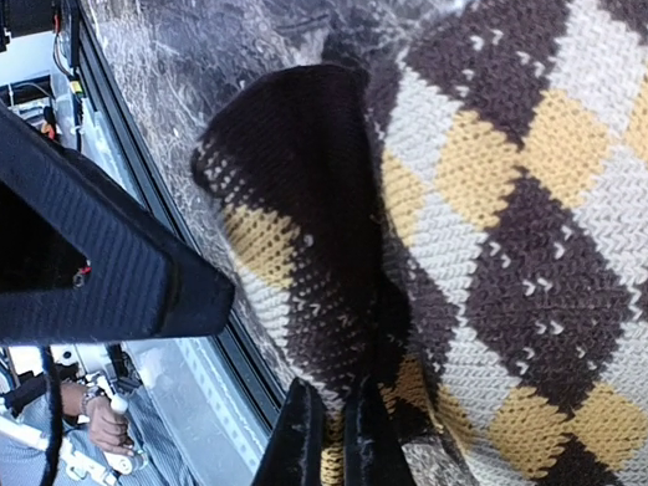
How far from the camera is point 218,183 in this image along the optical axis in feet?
0.247

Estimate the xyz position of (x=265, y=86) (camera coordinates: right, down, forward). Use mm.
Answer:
(-11, -29, 75)

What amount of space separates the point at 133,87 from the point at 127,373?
913 mm

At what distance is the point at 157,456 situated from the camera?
85.6 centimetres

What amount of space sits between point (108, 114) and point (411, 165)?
29.6cm

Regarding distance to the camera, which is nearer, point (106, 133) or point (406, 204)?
point (406, 204)

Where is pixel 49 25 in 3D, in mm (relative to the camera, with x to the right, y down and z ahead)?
(-296, -235, 352)

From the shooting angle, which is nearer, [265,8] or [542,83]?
[542,83]

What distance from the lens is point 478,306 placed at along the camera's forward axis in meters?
0.060

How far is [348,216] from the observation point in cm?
7.7

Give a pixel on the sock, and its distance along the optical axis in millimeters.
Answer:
(540, 235), 51 millimeters

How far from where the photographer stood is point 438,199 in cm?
6.1

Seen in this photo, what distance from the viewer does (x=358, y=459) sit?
54 mm

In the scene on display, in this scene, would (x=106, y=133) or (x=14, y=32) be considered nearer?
(x=106, y=133)

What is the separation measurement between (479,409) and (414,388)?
0.029 m

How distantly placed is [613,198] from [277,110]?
5.7cm

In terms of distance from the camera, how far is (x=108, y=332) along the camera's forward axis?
67 mm

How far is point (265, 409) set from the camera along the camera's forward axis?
20.2 centimetres
